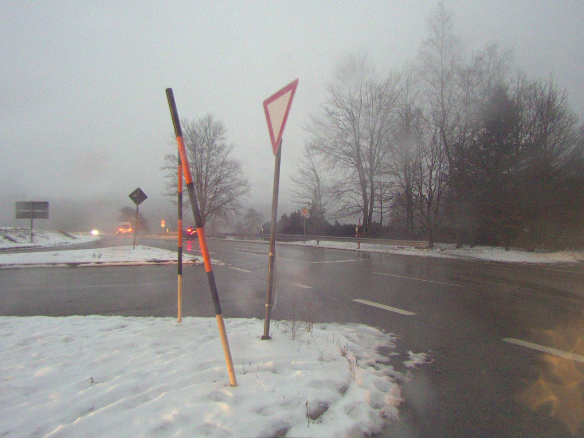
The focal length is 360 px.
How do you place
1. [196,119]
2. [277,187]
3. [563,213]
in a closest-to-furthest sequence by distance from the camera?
[196,119] → [277,187] → [563,213]

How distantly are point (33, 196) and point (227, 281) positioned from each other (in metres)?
21.1

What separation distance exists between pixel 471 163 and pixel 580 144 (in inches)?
329

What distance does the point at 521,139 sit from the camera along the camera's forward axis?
75.8ft

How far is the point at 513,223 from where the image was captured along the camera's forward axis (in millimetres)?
25295

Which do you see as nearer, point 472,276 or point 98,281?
point 98,281

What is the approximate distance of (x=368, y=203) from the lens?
107ft

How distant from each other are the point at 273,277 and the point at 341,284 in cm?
181

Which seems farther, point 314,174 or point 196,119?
point 314,174

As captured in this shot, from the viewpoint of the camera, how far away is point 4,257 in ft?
33.4

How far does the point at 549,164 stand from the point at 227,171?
33.2 metres

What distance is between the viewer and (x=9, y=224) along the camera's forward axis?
3623cm

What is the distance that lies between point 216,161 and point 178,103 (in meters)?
43.7

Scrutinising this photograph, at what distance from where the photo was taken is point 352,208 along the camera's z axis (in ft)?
101

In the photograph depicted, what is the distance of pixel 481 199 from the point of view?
2215cm

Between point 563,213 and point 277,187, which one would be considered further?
point 563,213

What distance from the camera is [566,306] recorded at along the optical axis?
277 inches

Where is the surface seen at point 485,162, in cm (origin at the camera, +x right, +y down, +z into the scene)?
(1129, -316, 2127)

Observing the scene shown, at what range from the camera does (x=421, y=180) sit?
884 inches

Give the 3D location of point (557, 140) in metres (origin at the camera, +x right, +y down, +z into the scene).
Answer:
(17.11, -4.88, 23.62)

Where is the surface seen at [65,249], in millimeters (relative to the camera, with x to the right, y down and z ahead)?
(-8326, 1063, 13003)

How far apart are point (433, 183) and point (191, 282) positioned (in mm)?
20080

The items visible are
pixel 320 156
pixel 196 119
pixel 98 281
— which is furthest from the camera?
pixel 320 156
